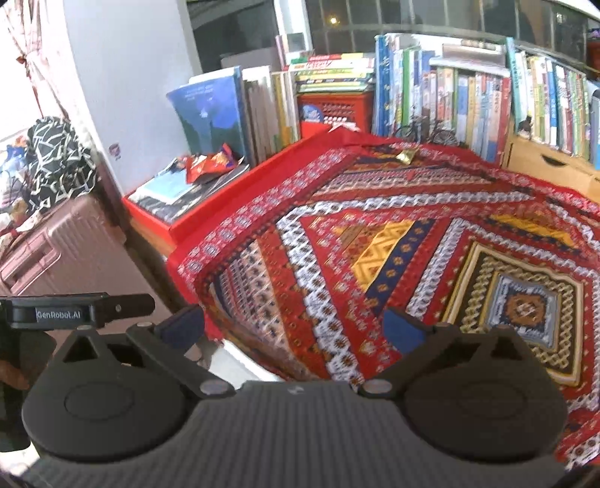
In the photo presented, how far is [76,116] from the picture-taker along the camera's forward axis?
1.517 ft

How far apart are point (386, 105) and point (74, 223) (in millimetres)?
799

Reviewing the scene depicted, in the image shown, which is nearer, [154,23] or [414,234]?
[414,234]

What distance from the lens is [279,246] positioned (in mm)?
433

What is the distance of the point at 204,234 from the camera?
452 mm

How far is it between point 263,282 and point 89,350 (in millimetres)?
320

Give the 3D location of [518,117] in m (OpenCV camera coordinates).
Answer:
(0.515, -0.287, 0.452)

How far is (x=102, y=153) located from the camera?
0.523m

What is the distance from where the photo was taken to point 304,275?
38.2cm

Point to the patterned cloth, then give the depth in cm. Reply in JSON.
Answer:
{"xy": [375, 244], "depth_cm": 40.3}

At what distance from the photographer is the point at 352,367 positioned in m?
0.273

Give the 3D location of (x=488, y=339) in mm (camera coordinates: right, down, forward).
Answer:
(60, 31, 70)

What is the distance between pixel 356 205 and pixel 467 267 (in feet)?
0.724

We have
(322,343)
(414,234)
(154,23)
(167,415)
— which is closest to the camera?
(167,415)

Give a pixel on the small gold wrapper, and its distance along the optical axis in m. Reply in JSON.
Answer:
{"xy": [407, 155], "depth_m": 0.592}

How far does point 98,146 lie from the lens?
51.4 centimetres

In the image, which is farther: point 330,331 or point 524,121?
point 524,121

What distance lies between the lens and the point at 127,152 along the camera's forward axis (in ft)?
1.850

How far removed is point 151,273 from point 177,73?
578mm
